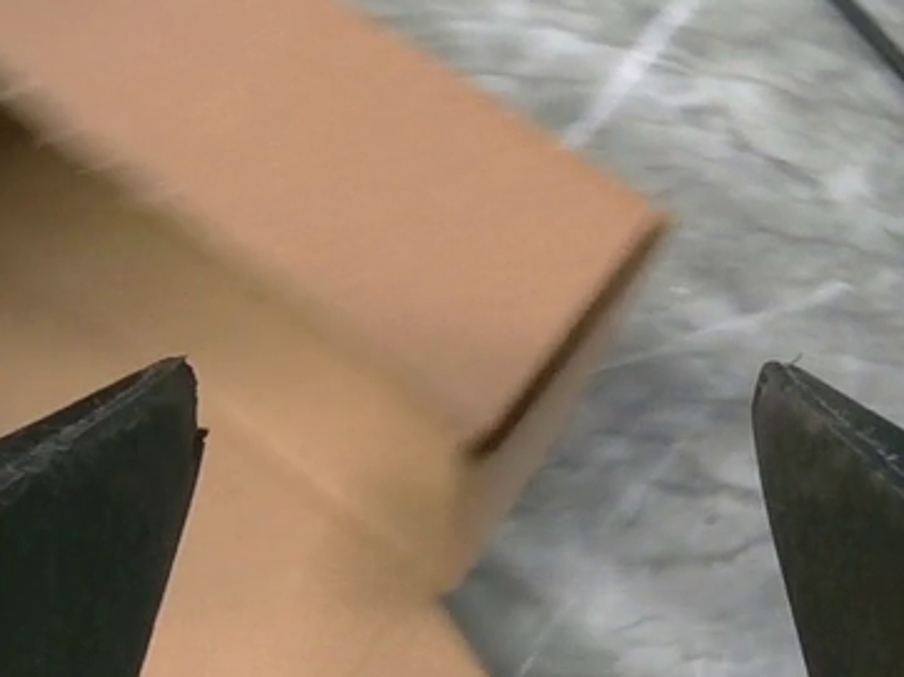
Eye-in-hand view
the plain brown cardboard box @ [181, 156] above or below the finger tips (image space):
above
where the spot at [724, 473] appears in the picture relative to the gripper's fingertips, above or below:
below
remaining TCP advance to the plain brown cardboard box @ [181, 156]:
3.4cm
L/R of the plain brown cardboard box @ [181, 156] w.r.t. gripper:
left
